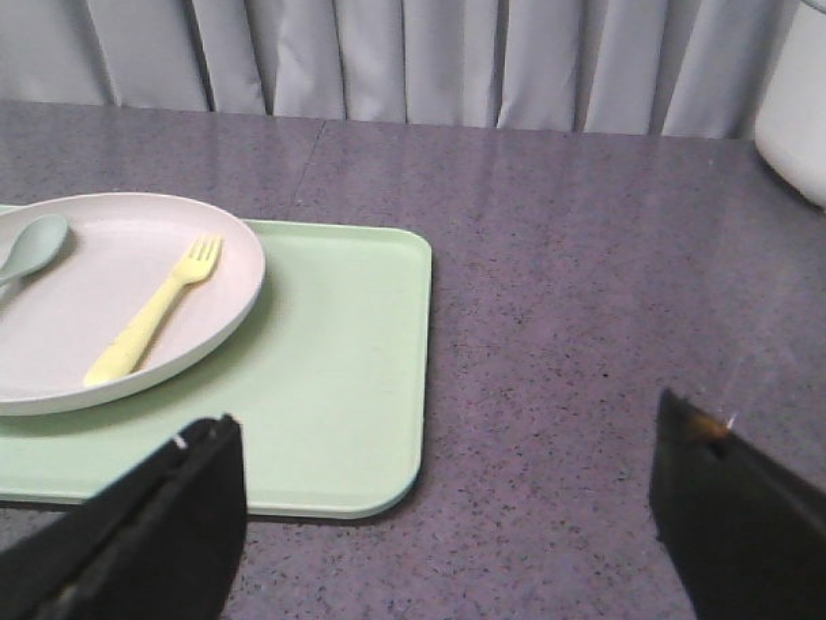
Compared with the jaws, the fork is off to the left.
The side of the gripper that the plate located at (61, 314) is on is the left.
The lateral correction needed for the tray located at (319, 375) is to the left.
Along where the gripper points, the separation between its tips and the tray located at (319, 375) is 25.9 cm.
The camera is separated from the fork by 48.5 cm.
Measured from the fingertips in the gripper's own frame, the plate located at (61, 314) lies 24.4 cm left, 10.5 cm down and 30.2 cm forward.
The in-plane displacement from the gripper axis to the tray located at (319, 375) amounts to 7.3 cm left and 12.6 cm down.
